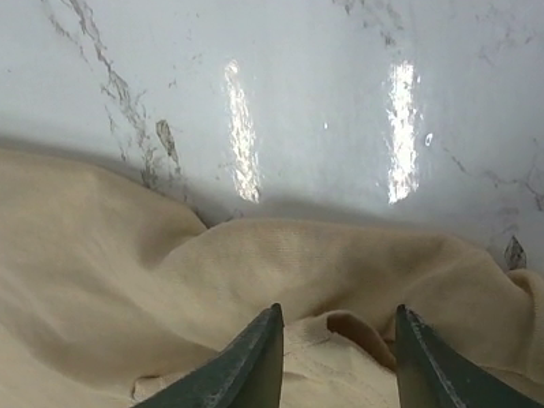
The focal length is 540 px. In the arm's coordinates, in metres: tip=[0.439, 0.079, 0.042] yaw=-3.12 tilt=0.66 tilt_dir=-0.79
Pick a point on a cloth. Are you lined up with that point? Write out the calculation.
Cloth: pixel (48, 274)
Going straight down, the gripper lands at: (346, 314)
Gap right in the image: about -0.161 m
Gap up in the image: about -0.029 m, after correcting for the viewing angle (in raw pixels, the point is above the landing spot)
Image right, in the arm's axes = (cos(yaw), sin(yaw)) = (cos(-3.12), sin(-3.12)) = (-1.000, -0.022)
Image up, in the arm's axes = (-sin(yaw), cos(yaw)) = (0.022, -1.000)
Move = gap right * image right + gap up * image up = -0.161 * (-1.000, -0.022) + (-0.029) * (0.022, -1.000) = (0.160, 0.033) m
Goal = tip + move = (0.439, 0.079) + (0.160, 0.033) = (0.599, 0.112) m
Distance to move = sqrt(0.160^2 + 0.033^2) = 0.163 m
Lined up (within 0.02 m)? 0.163 >= 0.02, so no
